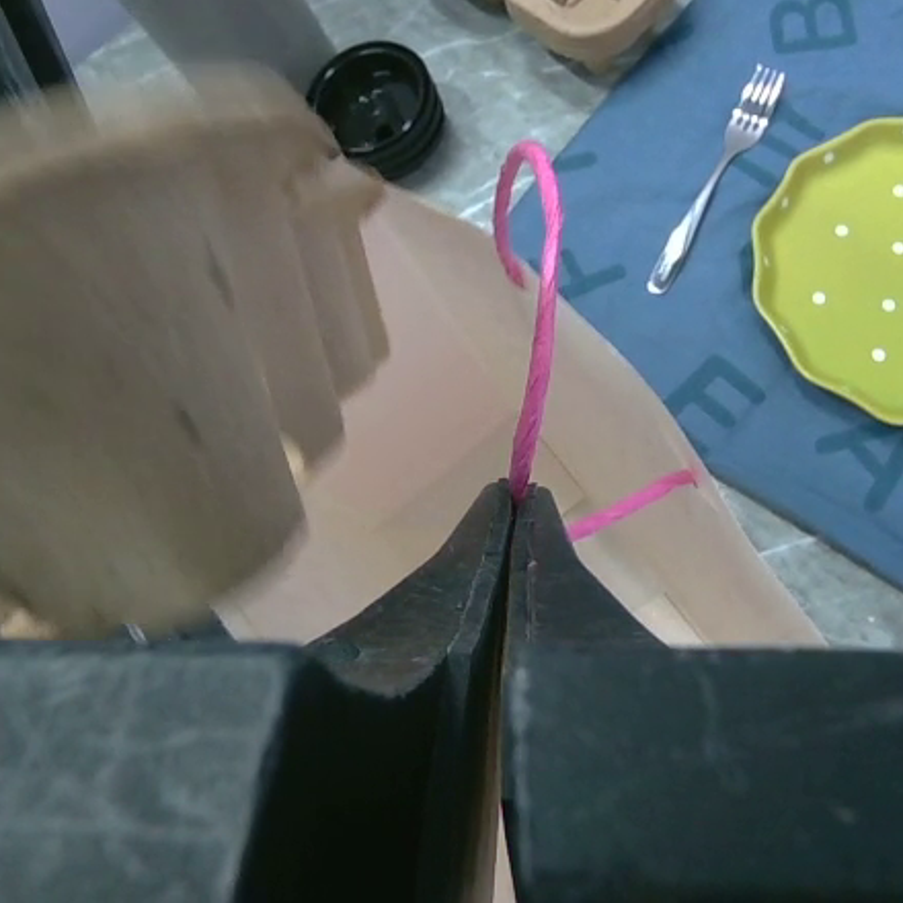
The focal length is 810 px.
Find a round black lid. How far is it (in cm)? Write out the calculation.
Location: (376, 93)
Opposite edges: (344, 52), (422, 163)
Apparent size = sqrt((422 - 344)^2 + (163 - 52)^2) = 136 px
Actual size ≈ 9.4 cm
Depth = focal length * actual size / apparent size = 810 * 9.4 / 136 = 56.0 cm
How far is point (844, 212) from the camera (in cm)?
48.7
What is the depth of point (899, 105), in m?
0.51
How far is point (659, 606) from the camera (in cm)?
44.3
